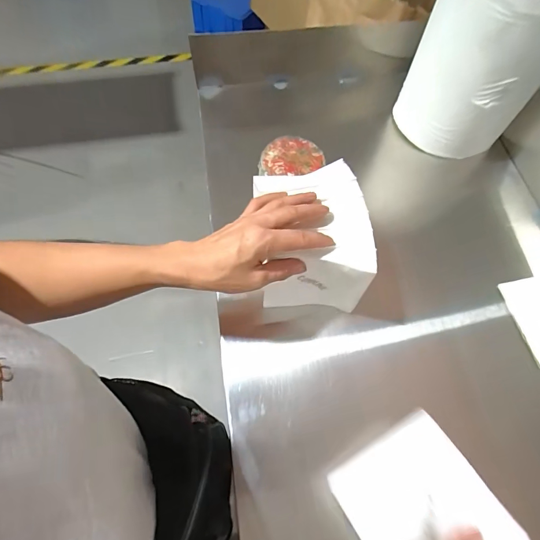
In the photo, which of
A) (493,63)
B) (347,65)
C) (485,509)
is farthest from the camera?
(347,65)

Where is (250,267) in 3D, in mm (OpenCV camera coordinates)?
(-18, -4, 348)

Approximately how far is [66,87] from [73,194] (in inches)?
24.15

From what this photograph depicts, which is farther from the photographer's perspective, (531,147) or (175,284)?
(531,147)

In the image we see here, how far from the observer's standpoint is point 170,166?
1707mm

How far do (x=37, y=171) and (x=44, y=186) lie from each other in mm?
75

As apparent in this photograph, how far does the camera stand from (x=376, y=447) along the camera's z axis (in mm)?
380

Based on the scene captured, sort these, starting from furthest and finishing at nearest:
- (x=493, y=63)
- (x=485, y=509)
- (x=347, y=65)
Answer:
(x=347, y=65) > (x=493, y=63) > (x=485, y=509)

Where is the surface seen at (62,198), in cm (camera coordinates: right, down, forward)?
(-99.6, -35.1, 177.7)

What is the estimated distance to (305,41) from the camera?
0.590 meters

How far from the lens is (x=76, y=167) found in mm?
1776

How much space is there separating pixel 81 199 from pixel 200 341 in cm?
97.2

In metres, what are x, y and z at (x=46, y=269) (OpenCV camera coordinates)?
(-0.207, -0.002, 0.346)

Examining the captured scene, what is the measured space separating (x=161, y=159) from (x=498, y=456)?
5.472 ft

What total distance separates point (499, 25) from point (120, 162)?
1.729m

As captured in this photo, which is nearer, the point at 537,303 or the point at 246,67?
the point at 537,303

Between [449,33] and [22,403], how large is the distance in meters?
0.607

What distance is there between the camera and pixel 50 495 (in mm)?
194

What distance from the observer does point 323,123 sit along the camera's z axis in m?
0.774

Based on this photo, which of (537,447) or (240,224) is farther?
(537,447)

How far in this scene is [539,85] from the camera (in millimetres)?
494

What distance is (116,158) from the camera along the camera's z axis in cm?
179.6

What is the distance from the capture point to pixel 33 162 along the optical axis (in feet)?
5.698
